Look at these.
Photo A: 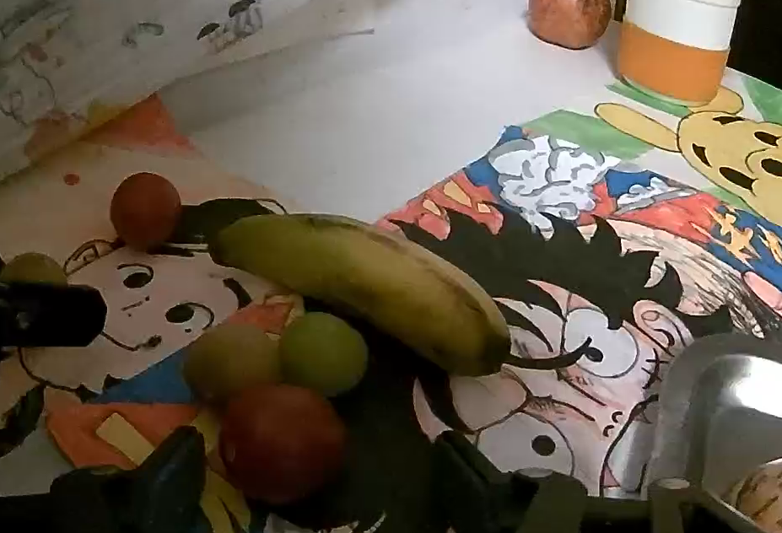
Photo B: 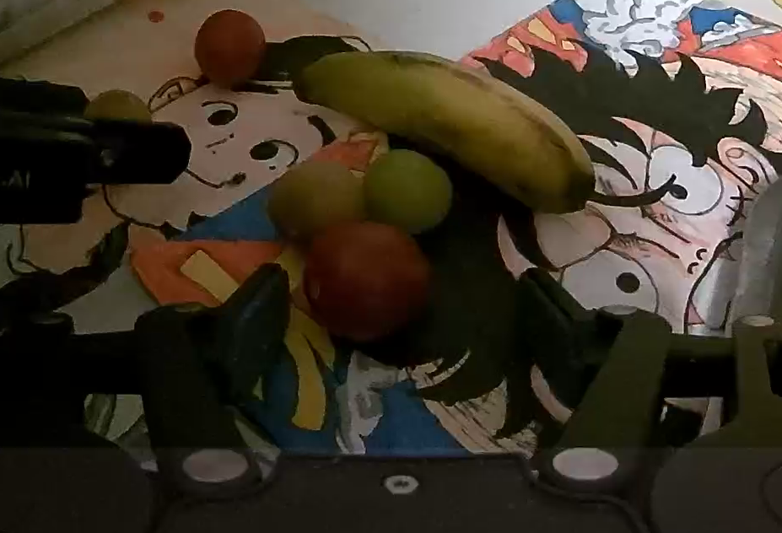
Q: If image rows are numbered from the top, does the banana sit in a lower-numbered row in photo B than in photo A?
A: Yes
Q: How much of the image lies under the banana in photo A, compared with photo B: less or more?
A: Less
